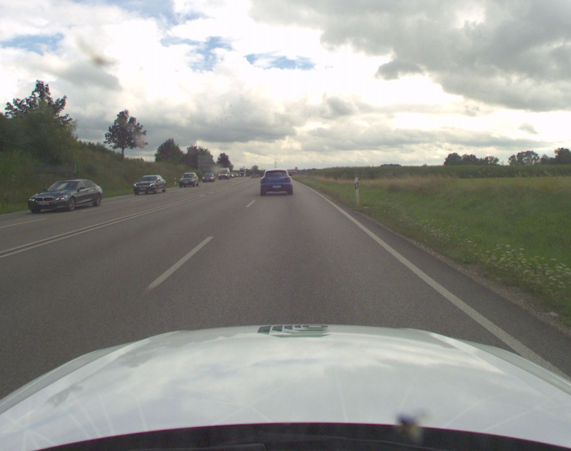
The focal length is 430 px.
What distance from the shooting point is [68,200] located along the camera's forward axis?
64.8 ft

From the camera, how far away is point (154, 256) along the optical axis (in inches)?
308

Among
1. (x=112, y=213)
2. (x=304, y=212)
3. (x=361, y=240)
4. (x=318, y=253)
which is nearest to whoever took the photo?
(x=318, y=253)

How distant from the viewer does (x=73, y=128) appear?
3558 cm

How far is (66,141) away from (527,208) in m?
35.5

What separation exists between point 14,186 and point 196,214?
18.7 metres

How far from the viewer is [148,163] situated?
67177mm

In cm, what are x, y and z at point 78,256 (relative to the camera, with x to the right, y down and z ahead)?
(-380, 54, 806)

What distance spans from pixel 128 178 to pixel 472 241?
45.5 m

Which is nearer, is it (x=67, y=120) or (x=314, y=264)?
(x=314, y=264)

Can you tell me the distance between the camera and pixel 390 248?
305 inches

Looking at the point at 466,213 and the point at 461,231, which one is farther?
the point at 466,213

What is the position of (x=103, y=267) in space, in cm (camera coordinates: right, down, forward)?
(-294, 64, 709)

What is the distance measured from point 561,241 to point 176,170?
7610 cm

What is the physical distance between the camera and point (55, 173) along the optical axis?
29.5 metres

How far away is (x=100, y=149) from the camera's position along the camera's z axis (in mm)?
59766

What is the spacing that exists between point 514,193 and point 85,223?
12769mm

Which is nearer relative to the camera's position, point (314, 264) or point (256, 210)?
point (314, 264)

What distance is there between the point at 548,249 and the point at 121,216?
13.7 meters

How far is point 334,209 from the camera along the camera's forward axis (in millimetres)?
14997

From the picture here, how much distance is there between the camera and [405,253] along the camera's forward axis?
7.29 meters

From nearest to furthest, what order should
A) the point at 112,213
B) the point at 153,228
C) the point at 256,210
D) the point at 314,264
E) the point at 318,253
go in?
the point at 314,264, the point at 318,253, the point at 153,228, the point at 256,210, the point at 112,213

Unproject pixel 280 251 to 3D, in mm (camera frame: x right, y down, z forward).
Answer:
(-82, 431, 7802)
